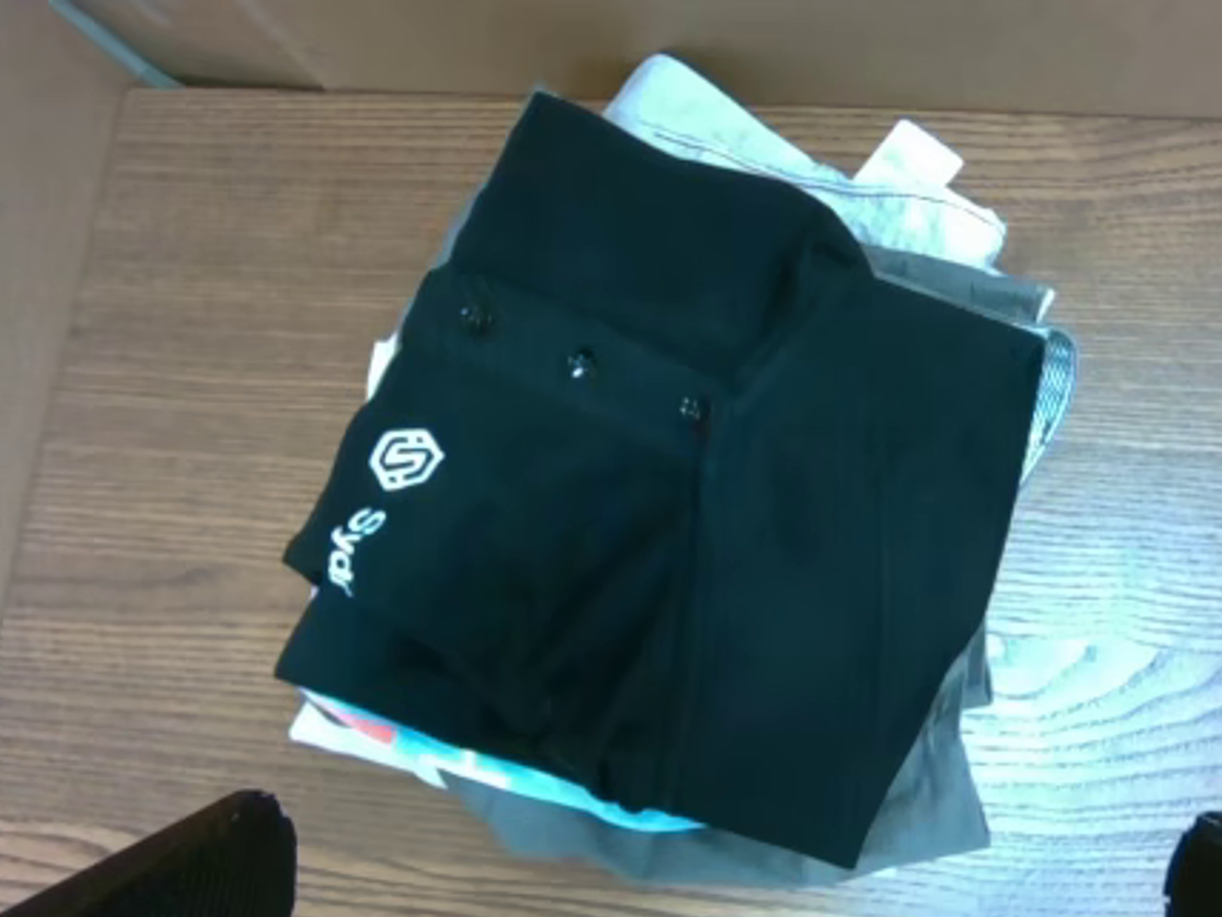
If I'm looking through this camera, how far away is the black cloth?
A) 0.952 meters
B) 0.523 meters
C) 0.287 meters
C)
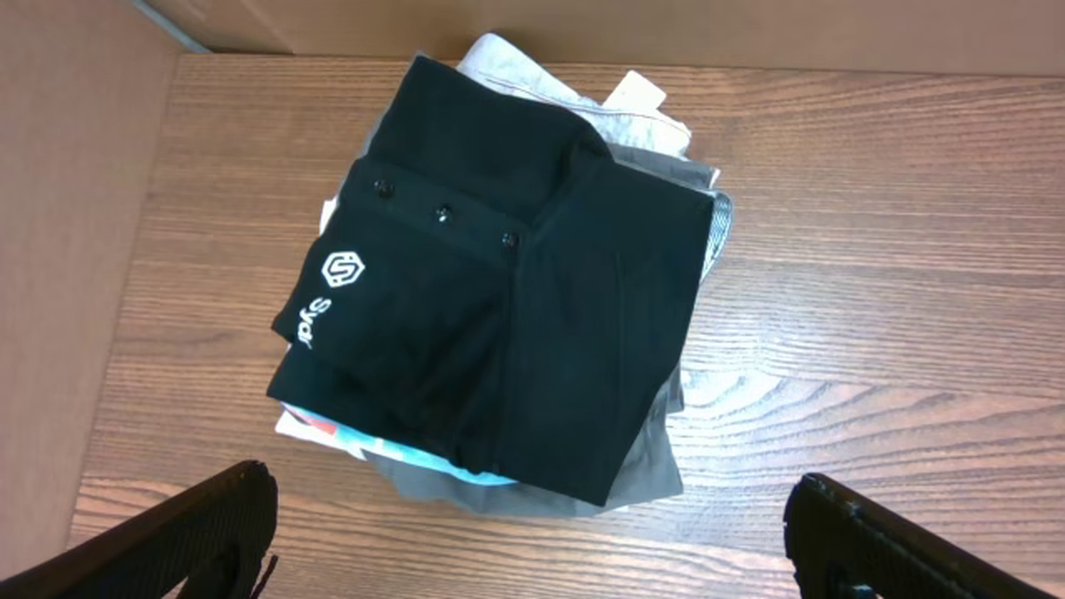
If I'm looking through this camera, how far away is the black cloth?
A) 1.222 meters
B) 0.288 meters
C) 0.593 meters
D) 0.140 meters
B)
